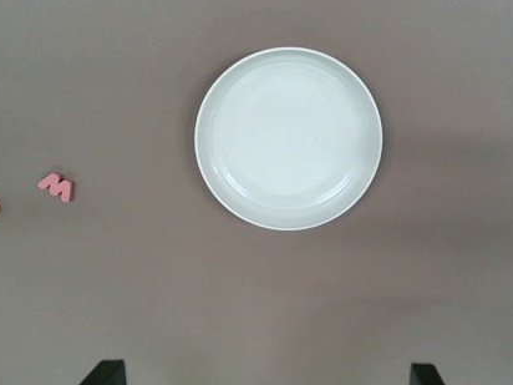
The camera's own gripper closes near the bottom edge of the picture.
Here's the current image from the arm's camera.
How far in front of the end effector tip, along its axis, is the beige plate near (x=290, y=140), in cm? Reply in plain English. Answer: Estimated 37.7cm.
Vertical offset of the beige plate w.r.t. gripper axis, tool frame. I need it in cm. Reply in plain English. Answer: 8.1cm up.
